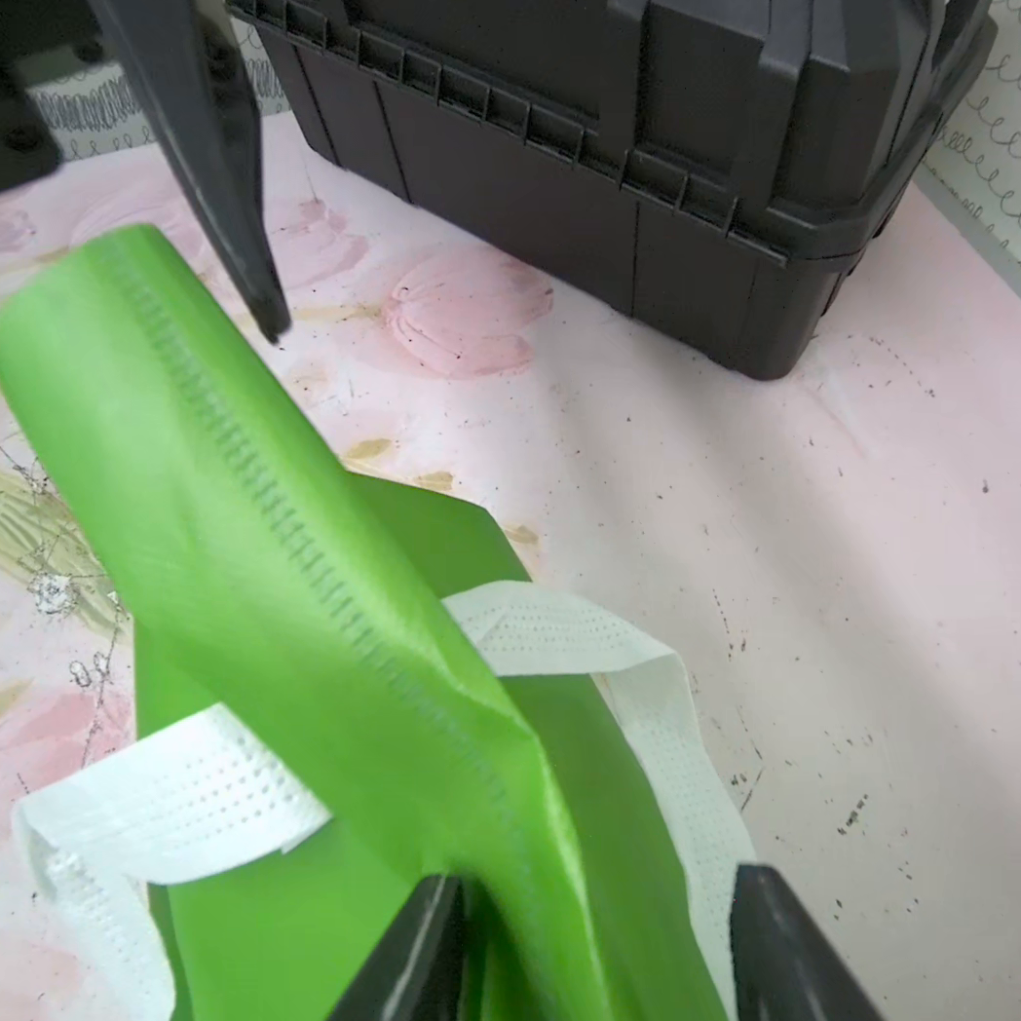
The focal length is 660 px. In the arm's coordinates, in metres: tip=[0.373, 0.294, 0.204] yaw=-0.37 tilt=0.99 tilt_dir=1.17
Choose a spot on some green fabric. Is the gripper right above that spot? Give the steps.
Green fabric: pixel (285, 568)
Spot straight below the gripper: (596, 906)
Offset right in the picture ≈ -0.045 m
Offset up in the picture ≈ 0.037 m
Picture right, in the arm's axes = (cos(yaw), sin(yaw)) = (cos(-0.37), sin(-0.37)) = (0.932, -0.362)
Picture up, in the arm's axes = (-sin(yaw), cos(yaw)) = (0.362, 0.932)
Move = offset right × picture right + offset up × picture up = -0.045 × (0.932, -0.362) + 0.037 × (0.362, 0.932) = (-0.029, 0.051) m
Target = tip + move = (0.373, 0.294) + (-0.029, 0.051) = (0.344, 0.345) m
Distance to move = √((-0.029)² + 0.051²) = 0.059 m
Lined up (within 0.02 m)? 0.059 ≥ 0.02, so no
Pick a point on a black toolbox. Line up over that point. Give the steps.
Black toolbox: pixel (669, 126)
Spot straight below the gripper: (596, 906)
Offset right in the picture ≈ 0.034 m
Offset up in the picture ≈ 0.291 m
Picture right, in the arm's axes = (cos(yaw), sin(yaw)) = (cos(-0.37), sin(-0.37)) = (0.932, -0.362)
Picture up, in the arm's axes = (-sin(yaw), cos(yaw)) = (0.362, 0.932)
Move = offset right × picture right + offset up × picture up = 0.034 × (0.932, -0.362) + 0.291 × (0.362, 0.932) = (0.137, 0.259) m
Target = tip + move = (0.373, 0.294) + (0.137, 0.259) = (0.510, 0.553) m
Distance to move = √(0.137² + 0.259²) = 0.293 m
Lined up already (within 0.02 m)? 0.293 ≥ 0.02, so no
